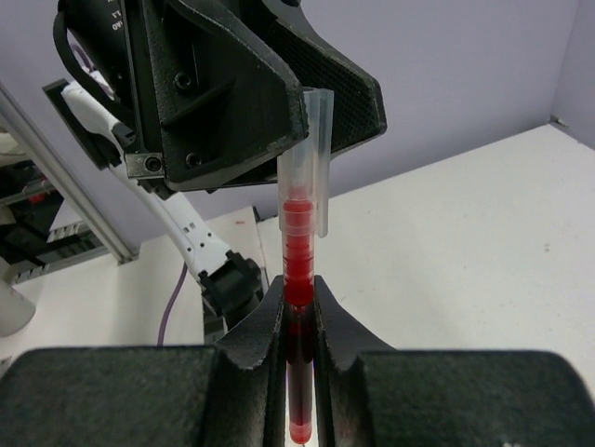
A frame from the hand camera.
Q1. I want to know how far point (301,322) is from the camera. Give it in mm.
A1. 117 mm

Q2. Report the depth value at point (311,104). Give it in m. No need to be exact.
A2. 0.09 m

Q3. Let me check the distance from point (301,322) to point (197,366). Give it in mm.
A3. 86 mm

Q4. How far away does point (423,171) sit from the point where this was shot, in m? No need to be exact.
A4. 0.80 m

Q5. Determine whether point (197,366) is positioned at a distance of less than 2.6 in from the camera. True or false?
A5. true

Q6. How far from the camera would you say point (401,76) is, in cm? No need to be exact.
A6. 72 cm

